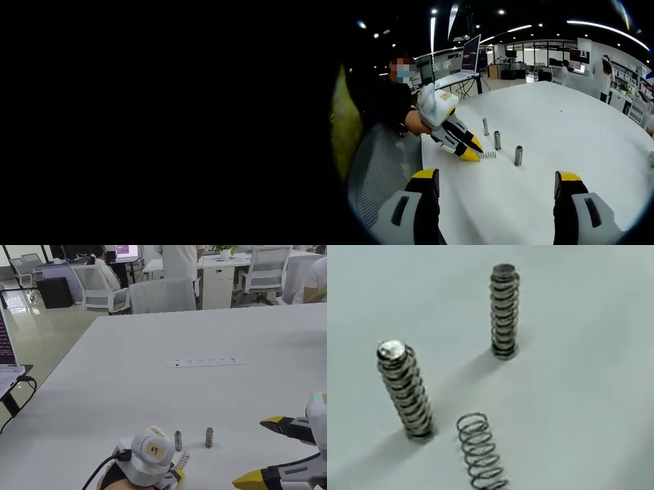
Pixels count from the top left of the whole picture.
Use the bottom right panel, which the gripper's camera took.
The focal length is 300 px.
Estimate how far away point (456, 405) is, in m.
0.161
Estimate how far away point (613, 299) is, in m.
0.229
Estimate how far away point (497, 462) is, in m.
0.137
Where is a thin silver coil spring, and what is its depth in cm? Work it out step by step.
Position in the image: (485, 462)
Opposite edges: (467, 473), (500, 464)
Span in pixels = sqrt((500 - 467)^2 + (473 - 464)^2) = 34 px
Actual span ≈ 1.6 cm
Distance from the camera = focal length * actual span / span in pixels = 300 * 1.6 / 34 = 14.1 cm
